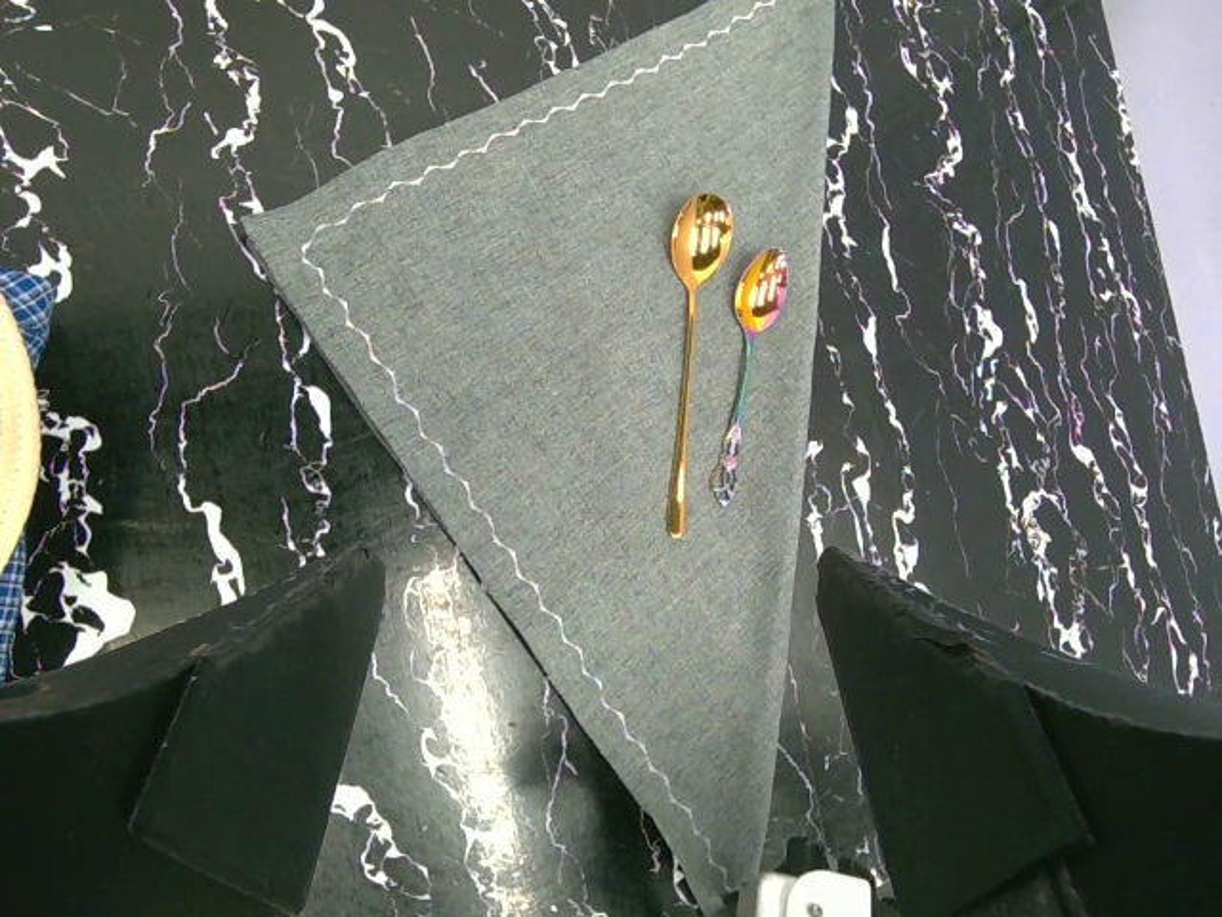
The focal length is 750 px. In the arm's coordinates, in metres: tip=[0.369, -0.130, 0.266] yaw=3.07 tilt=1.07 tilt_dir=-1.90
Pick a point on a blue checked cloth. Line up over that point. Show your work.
Blue checked cloth: pixel (23, 314)
Going straight down, the gripper lands at: (397, 570)
Offset right in the image: about -0.140 m
Offset up in the image: about 0.081 m
Image right, in the arm's axes = (cos(yaw), sin(yaw)) = (cos(3.07), sin(3.07)) = (-0.997, 0.072)
Image up, in the arm's axes = (-sin(yaw), cos(yaw)) = (-0.072, -0.997)
Move = offset right * image right + offset up * image up = -0.140 * (-0.997, 0.072) + 0.081 * (-0.072, -0.997) = (0.134, -0.091) m
Goal = tip + move = (0.369, -0.130) + (0.134, -0.091) = (0.503, -0.221) m
Distance to move = sqrt(0.134^2 + (-0.091)^2) = 0.162 m
Already lined up (within 0.02 m)? 0.162 >= 0.02, so no
